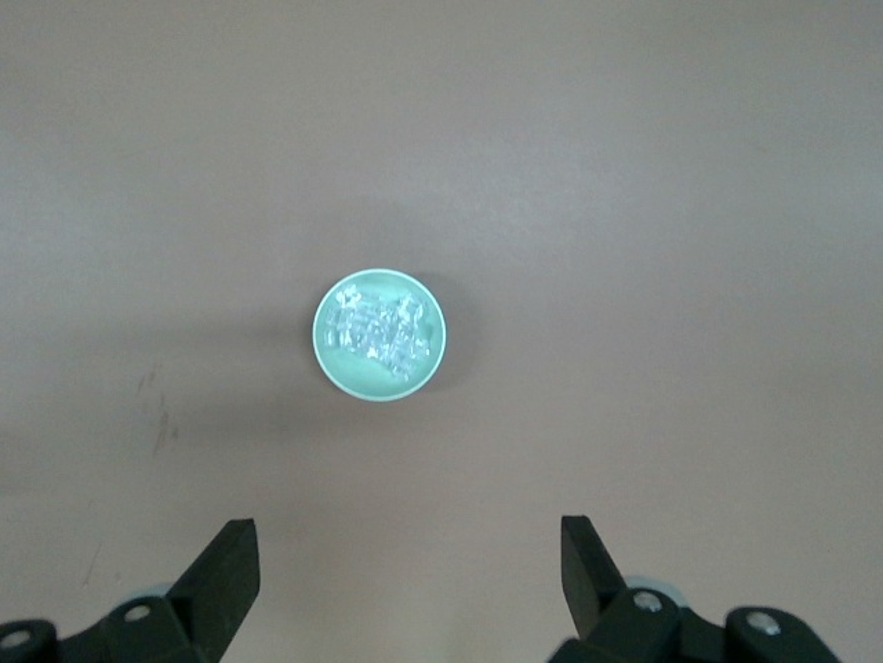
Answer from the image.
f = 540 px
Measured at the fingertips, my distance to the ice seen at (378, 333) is 414 millimeters.
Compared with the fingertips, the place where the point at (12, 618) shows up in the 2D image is lower.
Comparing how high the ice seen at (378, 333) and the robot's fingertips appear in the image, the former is higher.
